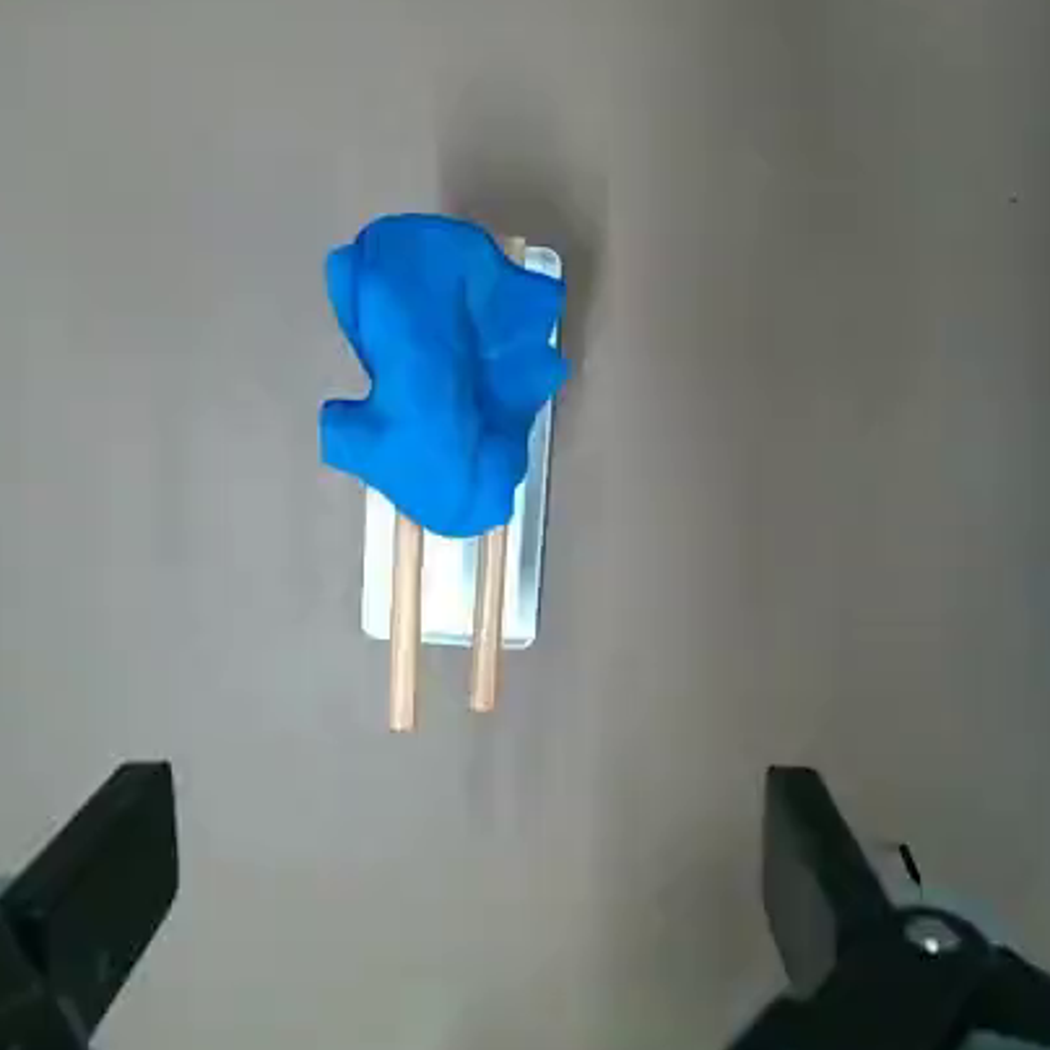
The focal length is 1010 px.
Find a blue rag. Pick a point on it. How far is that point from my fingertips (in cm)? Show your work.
Where the fingertips would meet: at (476, 783), depth ≈ 15.6 cm
Blue rag: at (448, 323), depth ≈ 42.6 cm
Ahead = object depth − fingertip depth = 42.6 − 15.6 = 27.0 cm
Right of the fingertips ≈ -2.6 cm
Down from the fingertips ≈ -10.7 cm
Total distance = √(ahead² + right² + down²) = √(27.0² + (-2.6)² + (-10.7)²) = 29.2 cm
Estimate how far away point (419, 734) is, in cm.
63.1
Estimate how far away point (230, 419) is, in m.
0.605
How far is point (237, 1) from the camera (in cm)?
57.0
